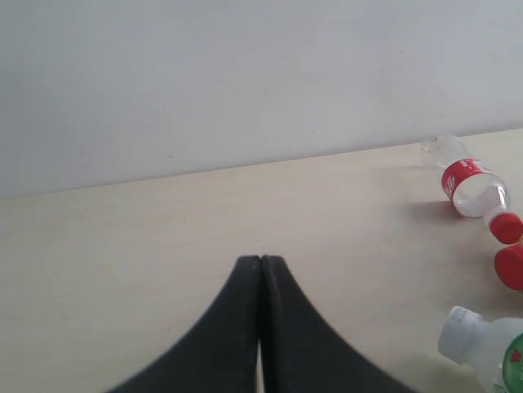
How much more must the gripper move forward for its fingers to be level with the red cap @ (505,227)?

About 10.1 in along the axis.

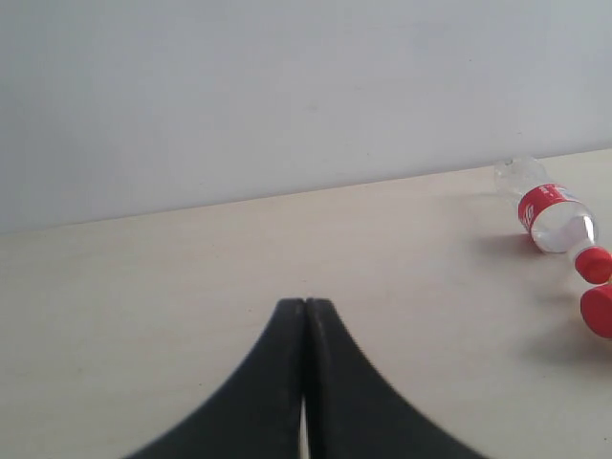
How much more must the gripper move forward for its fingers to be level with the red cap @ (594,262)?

About 10.1 in along the axis.

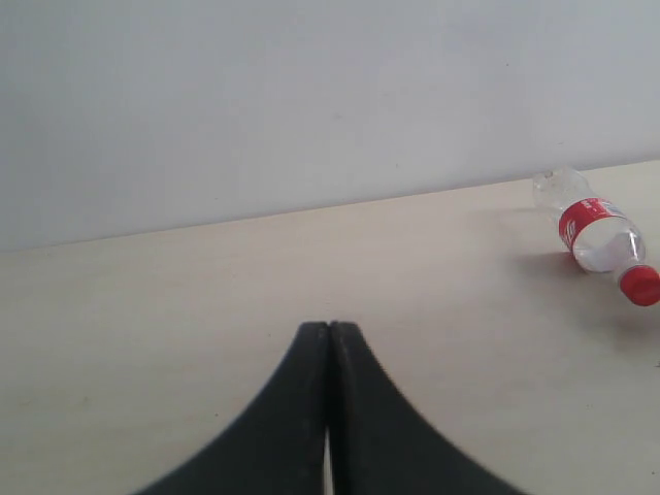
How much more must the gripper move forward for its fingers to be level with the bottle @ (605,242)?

About 13.3 in along the axis.

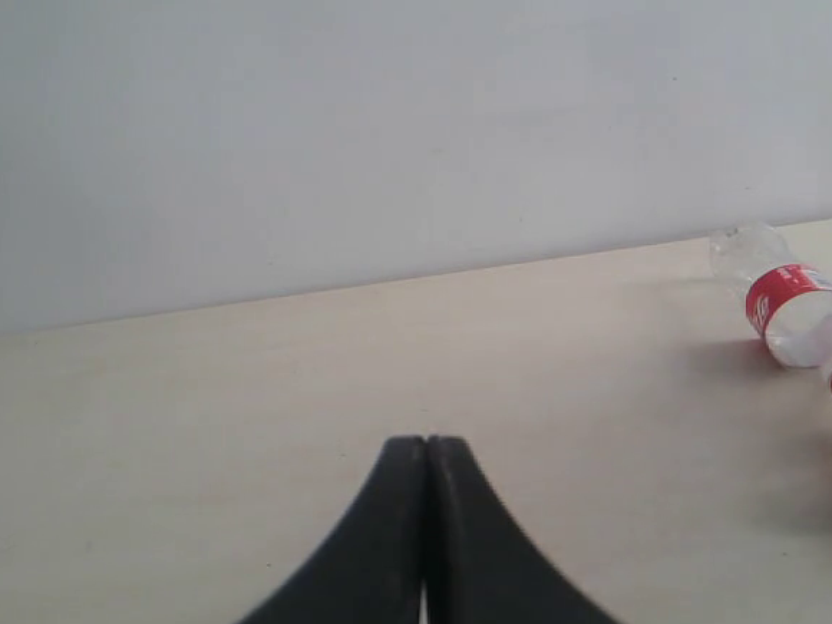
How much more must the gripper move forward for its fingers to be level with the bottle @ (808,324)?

About 13.4 in along the axis.

